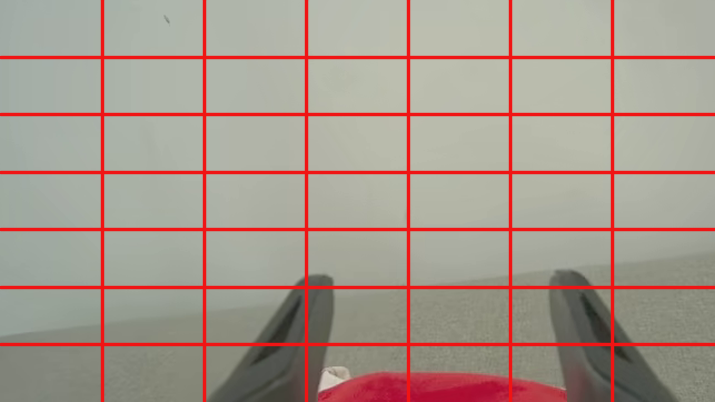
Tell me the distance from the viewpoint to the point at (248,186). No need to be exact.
65 cm
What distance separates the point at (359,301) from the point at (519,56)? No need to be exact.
28 cm
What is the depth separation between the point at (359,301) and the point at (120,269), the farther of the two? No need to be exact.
29 cm
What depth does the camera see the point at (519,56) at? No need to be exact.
52 cm
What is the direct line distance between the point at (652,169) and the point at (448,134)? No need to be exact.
21 cm
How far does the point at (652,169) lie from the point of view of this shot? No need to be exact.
51 cm
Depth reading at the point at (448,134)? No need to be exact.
56 cm
